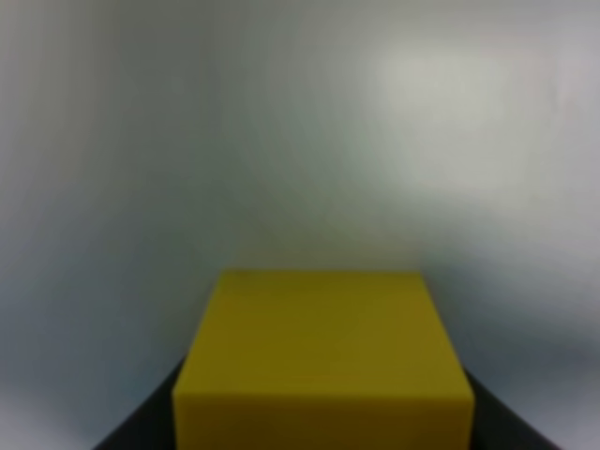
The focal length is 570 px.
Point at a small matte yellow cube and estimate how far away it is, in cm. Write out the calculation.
Location: (307, 360)
Edge pixels: (187, 360), (457, 360)
Size in pixels = 457 - 187 = 270 px
True size: about 4.1 cm
Depth = focal length * true size / size in pixels = 570 * 4.1 / 270 = 8.7 cm
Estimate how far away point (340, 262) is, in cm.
10.9
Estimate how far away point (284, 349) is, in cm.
8.9
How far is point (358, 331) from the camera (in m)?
0.093
